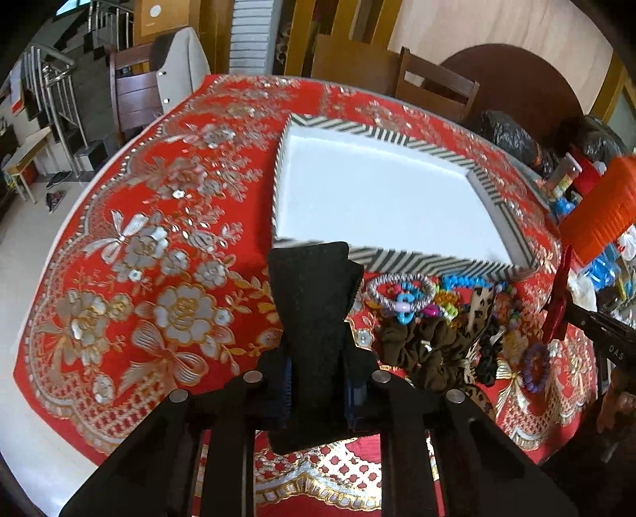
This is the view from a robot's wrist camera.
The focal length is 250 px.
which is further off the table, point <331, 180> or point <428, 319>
point <428, 319>
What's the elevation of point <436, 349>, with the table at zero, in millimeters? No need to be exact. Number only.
22
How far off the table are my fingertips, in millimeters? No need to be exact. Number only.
45
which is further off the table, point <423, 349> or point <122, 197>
point <423, 349>
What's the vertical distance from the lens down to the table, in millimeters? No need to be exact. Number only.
172
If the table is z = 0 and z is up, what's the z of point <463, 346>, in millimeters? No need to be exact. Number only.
23
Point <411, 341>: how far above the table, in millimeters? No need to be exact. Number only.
16
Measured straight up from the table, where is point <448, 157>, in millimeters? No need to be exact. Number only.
24
